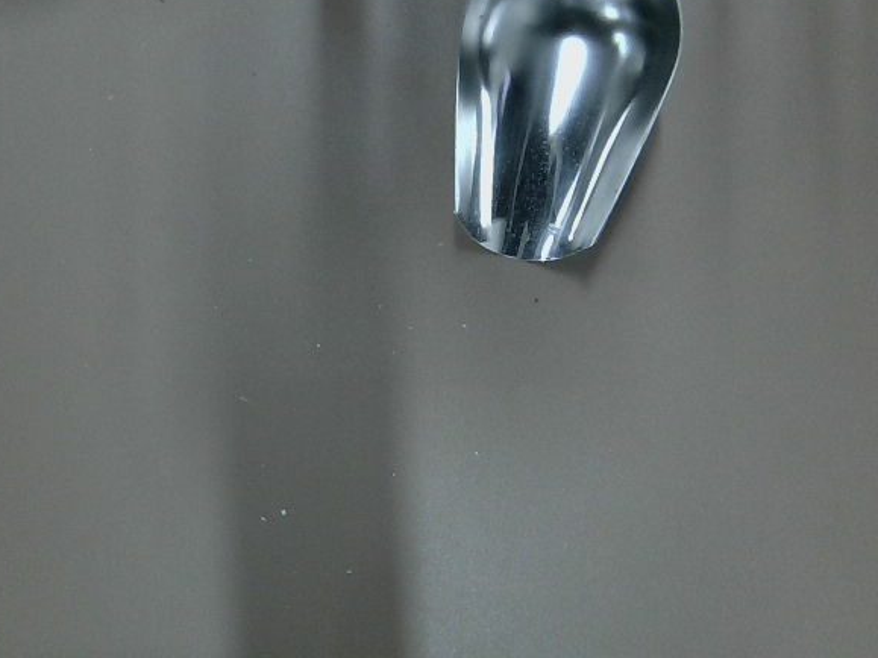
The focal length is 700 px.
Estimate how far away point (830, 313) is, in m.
0.339
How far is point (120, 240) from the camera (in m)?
0.369
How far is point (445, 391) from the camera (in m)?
0.353
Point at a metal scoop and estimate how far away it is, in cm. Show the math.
Location: (572, 28)
Edges: (459, 86), (661, 102)
Apparent span = sqrt((661 - 459)**2 + (102 - 86)**2) = 203 px
True span ~ 9.2 cm
Distance = focal length * true span / apparent span = 700 * 9.2 / 203 = 31.7 cm
